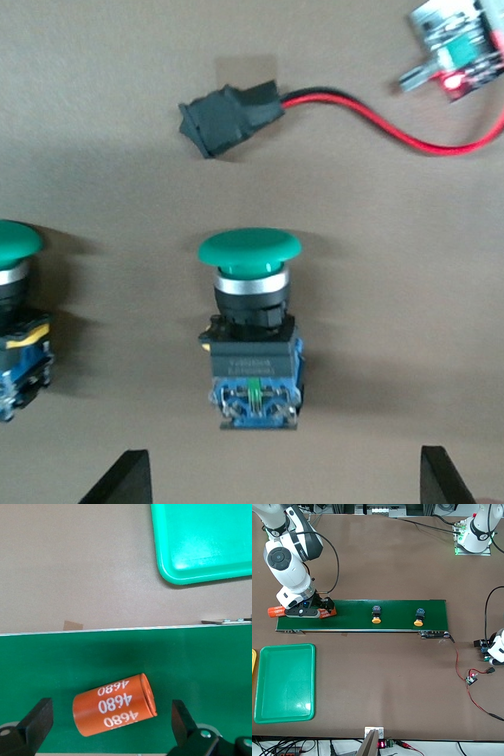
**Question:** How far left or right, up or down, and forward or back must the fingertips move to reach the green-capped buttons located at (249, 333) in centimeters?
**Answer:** 1.6 cm left, then 4.2 cm up, then 1.9 cm forward

